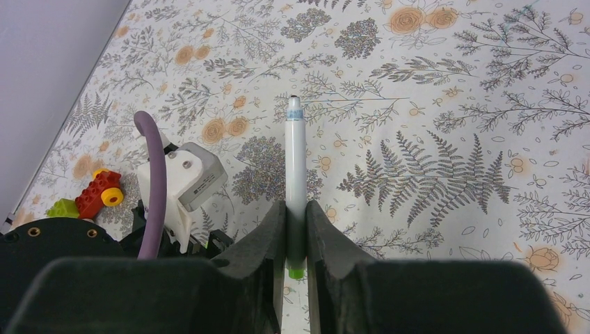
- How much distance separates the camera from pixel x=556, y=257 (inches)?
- about 9.3 inches
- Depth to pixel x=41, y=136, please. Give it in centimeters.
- about 64.8 centimeters
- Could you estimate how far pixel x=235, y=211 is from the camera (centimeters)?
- about 36.8 centimeters
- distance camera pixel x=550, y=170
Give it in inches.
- about 10.1 inches
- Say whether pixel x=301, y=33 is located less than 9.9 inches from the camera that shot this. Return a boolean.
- false
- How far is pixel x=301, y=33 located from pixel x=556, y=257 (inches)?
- about 15.0 inches
